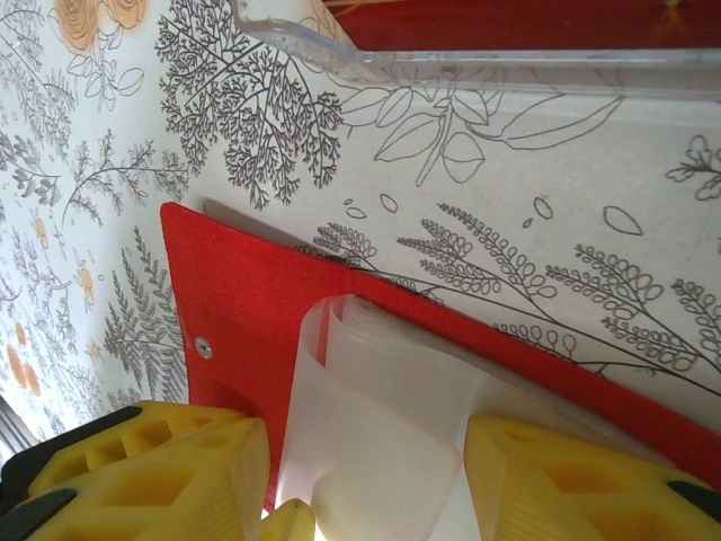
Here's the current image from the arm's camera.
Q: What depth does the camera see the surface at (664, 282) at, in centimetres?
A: Depth: 7.2 centimeters.
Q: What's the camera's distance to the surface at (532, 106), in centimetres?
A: Around 7.9 centimeters.
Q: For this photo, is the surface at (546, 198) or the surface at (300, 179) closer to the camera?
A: The surface at (546, 198) is in front.
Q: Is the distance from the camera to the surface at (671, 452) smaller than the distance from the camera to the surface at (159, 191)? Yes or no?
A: yes
